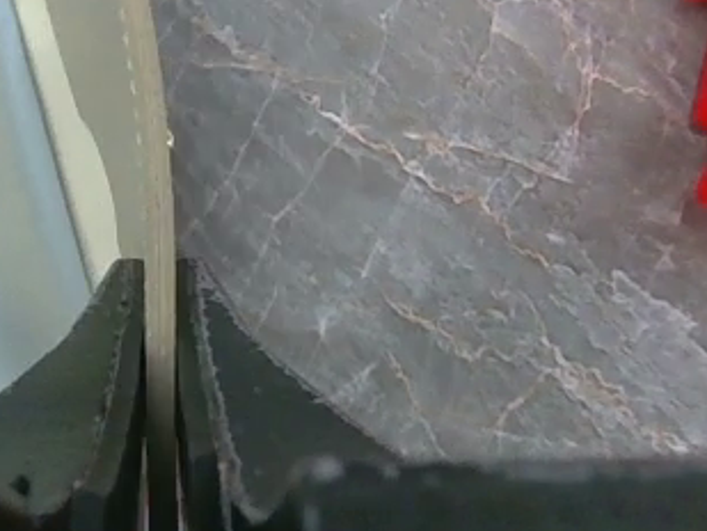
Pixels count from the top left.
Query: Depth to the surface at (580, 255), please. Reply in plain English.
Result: Seen from the camera, the surface at (580, 255) lies at a depth of 21.4 centimeters.
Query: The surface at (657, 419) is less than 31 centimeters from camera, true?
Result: yes
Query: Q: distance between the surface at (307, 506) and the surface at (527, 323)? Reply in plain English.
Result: A straight line from the surface at (307, 506) to the surface at (527, 323) would be 17.8 centimeters long.
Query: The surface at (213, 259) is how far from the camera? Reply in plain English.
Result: Along the camera's viewing axis, the surface at (213, 259) is 19.0 centimeters out.
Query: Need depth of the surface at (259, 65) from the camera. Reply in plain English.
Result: From the lens, the surface at (259, 65) is about 19.6 centimeters away.
